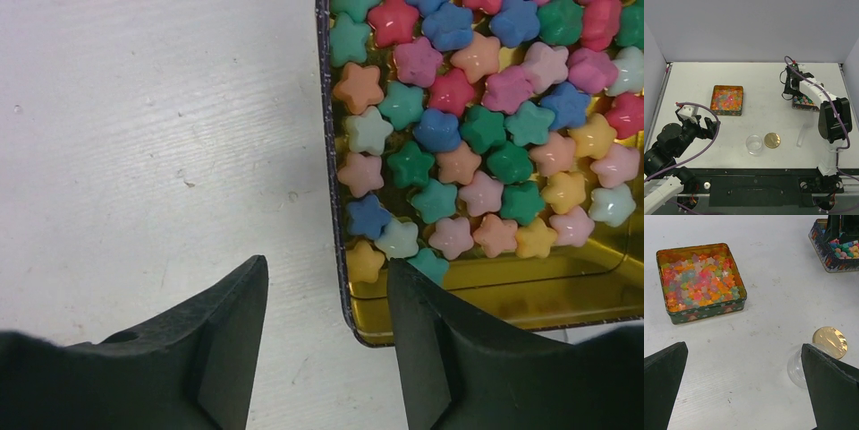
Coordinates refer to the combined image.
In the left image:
Quick one: fingertip distance to the opaque star-shaped candies at 440,131 in centimetres? Return JSON.

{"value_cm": 8.9}

